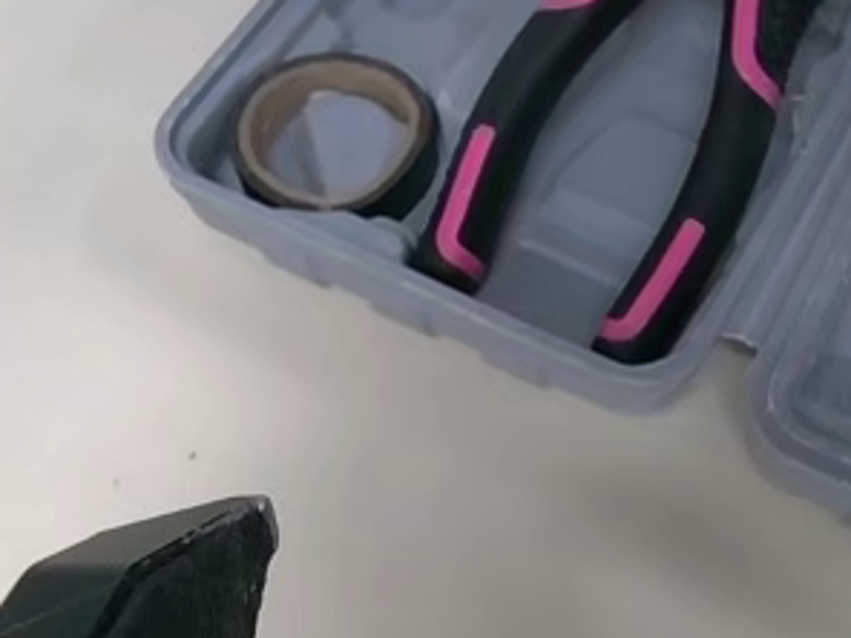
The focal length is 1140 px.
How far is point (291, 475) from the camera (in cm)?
21.4
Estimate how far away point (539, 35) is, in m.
0.229
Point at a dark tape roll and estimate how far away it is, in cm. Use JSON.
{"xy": [283, 90], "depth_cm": 23.9}
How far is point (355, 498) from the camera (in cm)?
21.2
